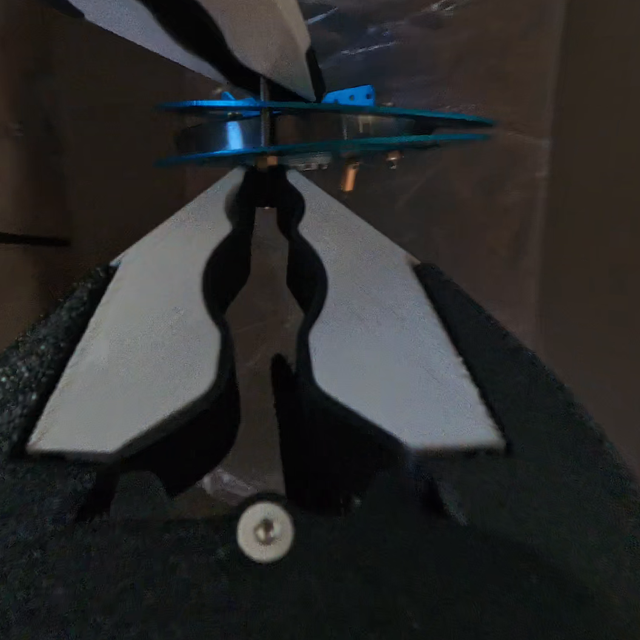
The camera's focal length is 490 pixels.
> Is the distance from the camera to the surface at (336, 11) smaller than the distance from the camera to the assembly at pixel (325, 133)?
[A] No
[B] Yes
[A] No
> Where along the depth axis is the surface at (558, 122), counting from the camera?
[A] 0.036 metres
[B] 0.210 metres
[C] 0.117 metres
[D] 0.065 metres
[B] 0.210 metres
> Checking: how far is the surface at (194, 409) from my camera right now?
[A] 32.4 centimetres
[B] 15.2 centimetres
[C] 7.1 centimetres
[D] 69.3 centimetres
[C] 7.1 centimetres
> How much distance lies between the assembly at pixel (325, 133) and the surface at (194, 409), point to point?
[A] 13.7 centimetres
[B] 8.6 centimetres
[B] 8.6 centimetres
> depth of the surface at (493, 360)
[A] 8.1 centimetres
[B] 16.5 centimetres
[A] 8.1 centimetres
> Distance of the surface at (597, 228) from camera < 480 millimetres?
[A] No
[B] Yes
[B] Yes
